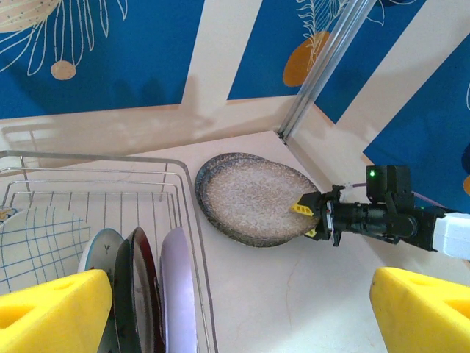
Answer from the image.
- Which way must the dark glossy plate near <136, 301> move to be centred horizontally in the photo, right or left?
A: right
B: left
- A
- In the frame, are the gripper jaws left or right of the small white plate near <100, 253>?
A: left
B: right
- B
